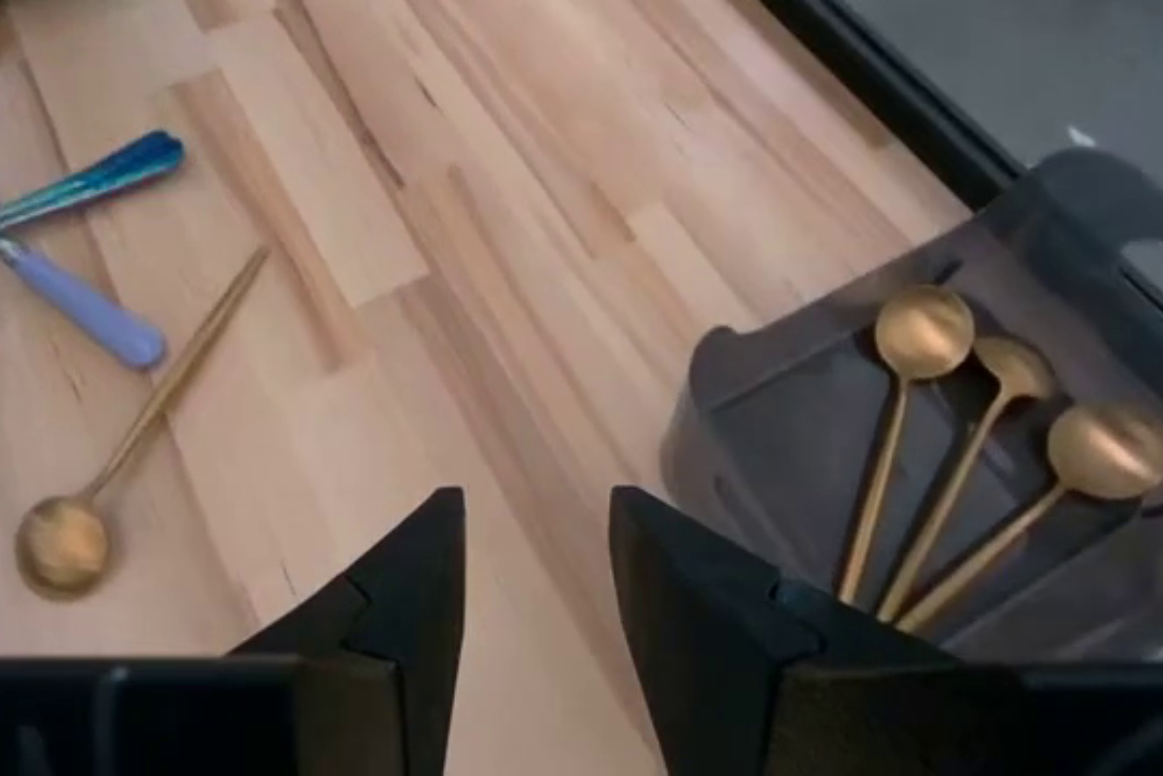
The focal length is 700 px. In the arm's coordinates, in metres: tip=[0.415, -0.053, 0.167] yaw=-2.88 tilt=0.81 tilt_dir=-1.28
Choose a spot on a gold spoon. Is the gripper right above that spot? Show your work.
Gold spoon: pixel (63, 535)
Going straight down, the gripper lands at: (525, 638)
Error right in the picture ≈ -0.179 m
Error up in the picture ≈ 0.035 m
Picture right, in the arm's axes = (cos(yaw), sin(yaw)) = (cos(-2.88), sin(-2.88)) = (-0.966, -0.259)
Picture up, in the arm's axes = (-sin(yaw), cos(yaw)) = (0.259, -0.966)
Move = error right · picture right + error up · picture up = -0.179 · (-0.966, -0.259) + 0.035 · (0.259, -0.966) = (0.182, 0.013) m
Target = tip + move = (0.415, -0.053) + (0.182, 0.013) = (0.597, -0.040) m
Distance to move = √(0.182² + 0.013²) = 0.182 m
Lined up (within 0.02 m)? 0.182 ≥ 0.02, so no
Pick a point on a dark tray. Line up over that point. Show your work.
Dark tray: pixel (780, 406)
Going straight down, the gripper lands at: (525, 638)
Error right in the picture ≈ 0.111 m
Error up in the picture ≈ 0.095 m
Picture right, in the arm's axes = (cos(yaw), sin(yaw)) = (cos(-2.88), sin(-2.88)) = (-0.966, -0.259)
Picture up, in the arm's axes = (-sin(yaw), cos(yaw)) = (0.259, -0.966)
Move = error right · picture right + error up · picture up = 0.111 · (-0.966, -0.259) + 0.095 · (0.259, -0.966) = (-0.083, -0.121) m
Target = tip + move = (0.415, -0.053) + (-0.083, -0.121) = (0.332, -0.174) m
Distance to move = √((-0.083)² + (-0.121)²) = 0.147 m
Lined up already (within 0.02 m)? 0.147 ≥ 0.02, so no
